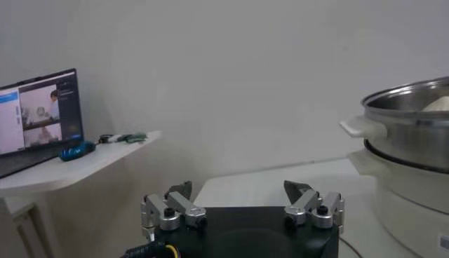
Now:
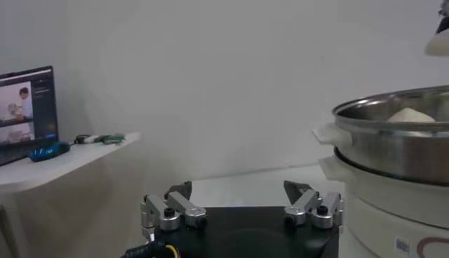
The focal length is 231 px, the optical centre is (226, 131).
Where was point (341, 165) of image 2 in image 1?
[373, 158]
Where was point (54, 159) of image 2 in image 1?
[81, 158]
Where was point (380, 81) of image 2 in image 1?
[410, 69]
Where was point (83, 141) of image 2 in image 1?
[107, 141]
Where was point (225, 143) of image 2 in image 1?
[245, 139]
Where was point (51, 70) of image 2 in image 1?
[75, 72]
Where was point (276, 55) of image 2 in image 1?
[296, 47]
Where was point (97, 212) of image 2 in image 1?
[122, 209]
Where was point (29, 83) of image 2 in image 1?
[54, 86]
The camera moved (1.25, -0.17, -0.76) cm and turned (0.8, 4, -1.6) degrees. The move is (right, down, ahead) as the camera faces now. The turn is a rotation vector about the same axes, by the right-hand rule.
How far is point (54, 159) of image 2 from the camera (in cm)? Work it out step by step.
In image 1: (81, 158)
Lens distortion: small
With the camera's turn undone = (81, 158) rotated by (-0.8, -4, 1.6) degrees = (56, 158)
Disparity in x = 56 - 54 = 2 px, too small to triangulate
Depth ≈ 48.9 cm
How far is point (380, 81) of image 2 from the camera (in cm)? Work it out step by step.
In image 1: (410, 69)
Lens distortion: small
With the camera's turn undone = (410, 69) rotated by (-0.8, -4, 1.6) degrees = (386, 80)
Disparity in x = 386 - 380 = 6 px, too small to triangulate
Depth ≈ 66.3 cm
